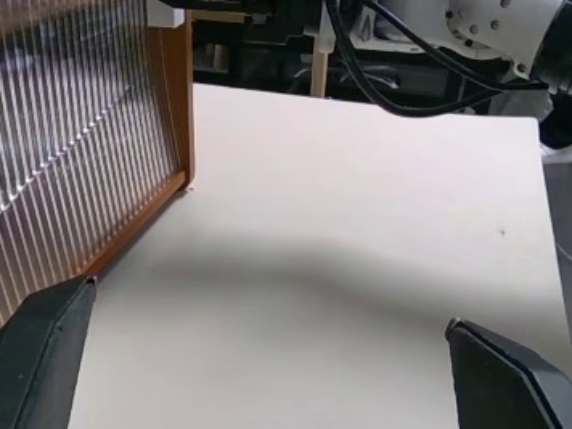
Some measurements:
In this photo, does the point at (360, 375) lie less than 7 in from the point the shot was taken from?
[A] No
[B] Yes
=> A
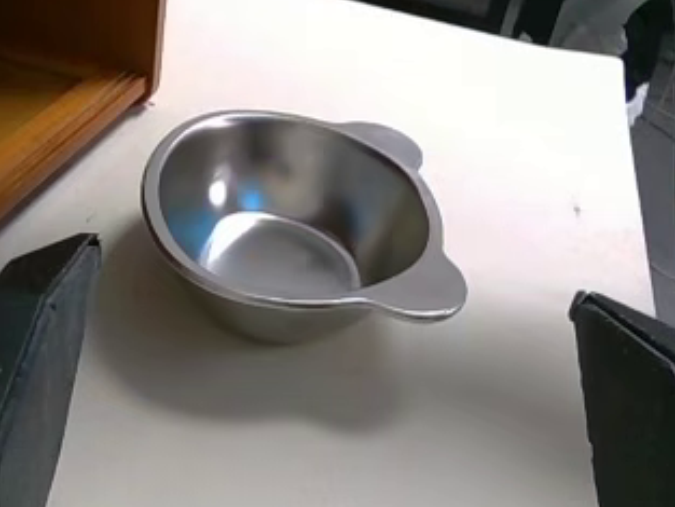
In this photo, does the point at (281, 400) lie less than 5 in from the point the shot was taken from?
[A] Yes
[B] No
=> B
